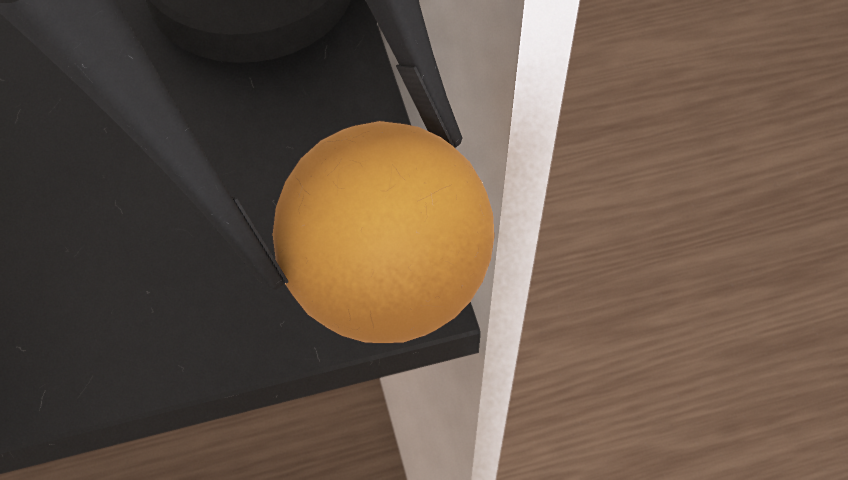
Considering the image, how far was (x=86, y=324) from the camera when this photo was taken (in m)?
0.58

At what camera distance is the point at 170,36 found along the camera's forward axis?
0.68 m

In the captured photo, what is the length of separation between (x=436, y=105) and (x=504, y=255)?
0.14m

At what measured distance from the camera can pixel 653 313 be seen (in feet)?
5.33

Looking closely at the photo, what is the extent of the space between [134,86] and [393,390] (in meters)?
1.08

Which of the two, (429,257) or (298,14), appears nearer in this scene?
(429,257)

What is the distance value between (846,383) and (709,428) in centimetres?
23.1

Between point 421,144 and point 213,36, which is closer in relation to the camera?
point 421,144

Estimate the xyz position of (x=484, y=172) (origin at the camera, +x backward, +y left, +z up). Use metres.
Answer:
(-0.466, -0.028, 0.031)

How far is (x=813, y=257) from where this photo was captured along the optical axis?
1.68m

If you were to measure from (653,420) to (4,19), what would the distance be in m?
1.13

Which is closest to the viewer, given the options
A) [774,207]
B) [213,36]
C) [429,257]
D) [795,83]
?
[429,257]

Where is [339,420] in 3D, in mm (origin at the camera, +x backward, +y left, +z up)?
(-1535, 127, -271)

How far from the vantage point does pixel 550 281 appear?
65.23 inches

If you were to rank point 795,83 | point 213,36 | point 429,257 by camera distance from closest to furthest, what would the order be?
point 429,257 → point 213,36 → point 795,83

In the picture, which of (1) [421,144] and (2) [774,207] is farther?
(2) [774,207]

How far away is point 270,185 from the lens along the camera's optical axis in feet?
2.06

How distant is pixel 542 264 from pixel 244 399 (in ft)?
3.76

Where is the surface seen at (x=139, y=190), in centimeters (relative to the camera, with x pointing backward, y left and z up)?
(-62.6, 17.4, 3.0)

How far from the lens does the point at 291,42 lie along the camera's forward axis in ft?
2.20

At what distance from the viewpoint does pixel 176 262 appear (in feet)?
1.97

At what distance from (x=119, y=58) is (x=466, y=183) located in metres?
0.12

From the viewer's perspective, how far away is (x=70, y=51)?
0.909 feet
